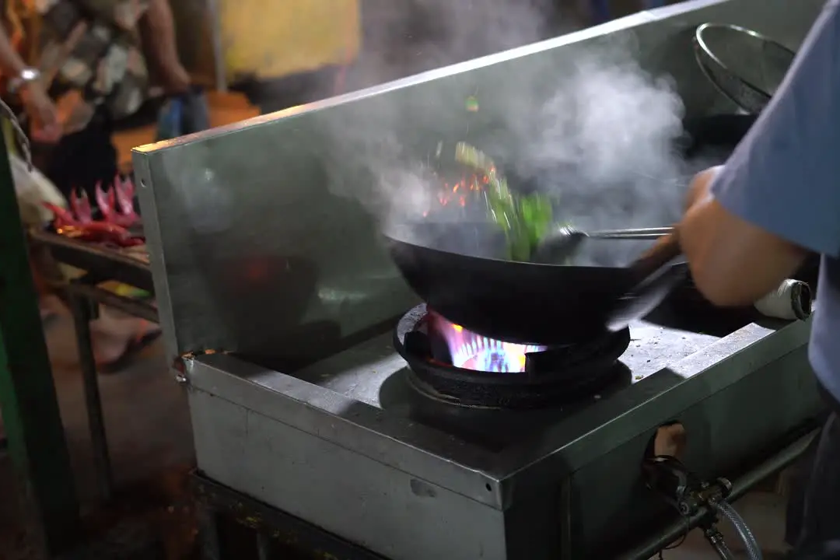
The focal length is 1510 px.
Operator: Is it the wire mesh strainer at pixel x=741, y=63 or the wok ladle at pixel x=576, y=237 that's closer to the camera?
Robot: the wok ladle
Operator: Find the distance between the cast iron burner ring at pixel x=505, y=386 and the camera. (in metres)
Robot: about 1.92 m
